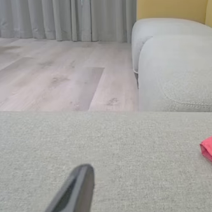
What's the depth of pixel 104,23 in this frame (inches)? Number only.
150.0
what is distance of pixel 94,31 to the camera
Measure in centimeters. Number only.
384.4
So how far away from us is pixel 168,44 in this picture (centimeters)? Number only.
128.0
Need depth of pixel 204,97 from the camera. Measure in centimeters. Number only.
68.7
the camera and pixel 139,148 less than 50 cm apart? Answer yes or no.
Yes
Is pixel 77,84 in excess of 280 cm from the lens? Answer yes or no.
No
